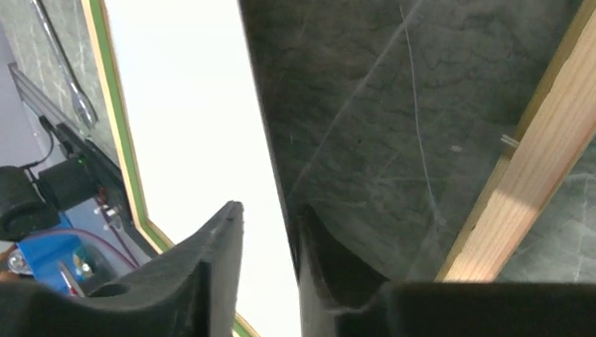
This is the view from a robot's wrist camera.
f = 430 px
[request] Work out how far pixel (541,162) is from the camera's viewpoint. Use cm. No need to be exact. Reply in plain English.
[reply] Relative to the camera, pixel (541,162) sits at a depth of 13 cm.
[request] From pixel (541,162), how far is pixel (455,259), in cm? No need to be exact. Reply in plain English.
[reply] The estimated distance from pixel (455,259) to pixel (541,162) is 6 cm.
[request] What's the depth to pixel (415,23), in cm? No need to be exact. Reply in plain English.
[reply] Pixel (415,23) appears at a camera distance of 16 cm.
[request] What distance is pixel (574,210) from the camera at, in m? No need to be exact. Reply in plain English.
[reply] Looking through the camera, pixel (574,210) is about 0.15 m away.
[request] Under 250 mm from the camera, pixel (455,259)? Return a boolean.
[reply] true
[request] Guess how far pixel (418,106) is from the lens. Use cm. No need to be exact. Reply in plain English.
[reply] The depth of pixel (418,106) is 18 cm.
